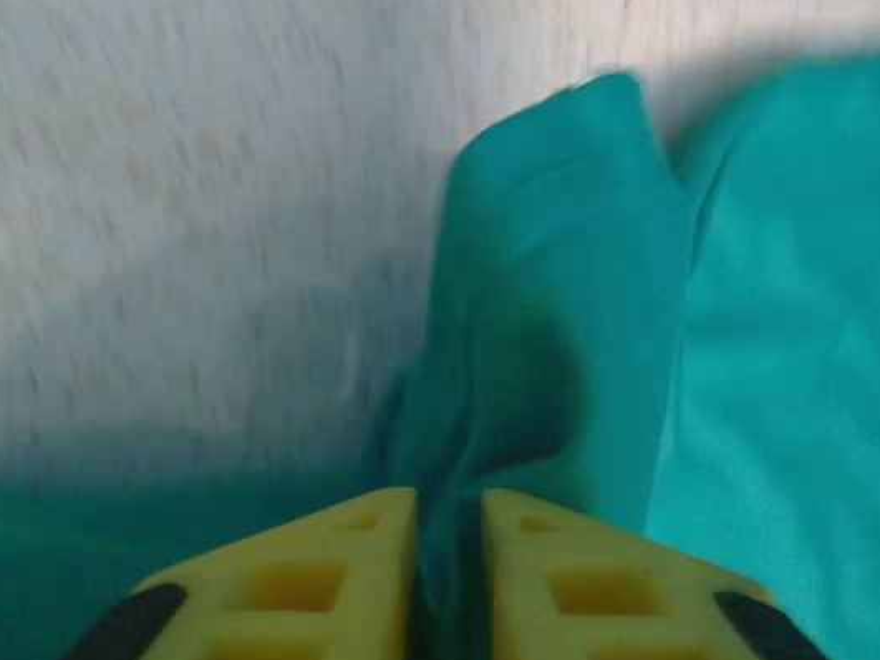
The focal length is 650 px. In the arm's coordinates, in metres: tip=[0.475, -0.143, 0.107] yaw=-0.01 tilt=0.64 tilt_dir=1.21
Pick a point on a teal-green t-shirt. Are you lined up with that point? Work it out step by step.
Teal-green t-shirt: at (574, 304)
Going straight down, the gripper lands at: (368, 447)
Offset right in the image ≈ 0.026 m
Offset up in the image ≈ 0.033 m
Image right, in the arm's axes = (cos(yaw), sin(yaw)) = (cos(-0.01), sin(-0.01)) = (1.000, -0.010)
Image up, in the arm's axes = (-sin(yaw), cos(yaw)) = (0.010, 1.000)
Move = offset right * image right + offset up * image up = 0.026 * (1.000, -0.010) + 0.033 * (0.010, 1.000) = (0.026, 0.033) m
New position = tip + move = (0.475, -0.143) + (0.026, 0.033) = (0.501, -0.110) m
Distance to move = sqrt(0.026^2 + 0.033^2) = 0.042 m
Lined up (within 0.02 m)? 0.042 >= 0.02, so no
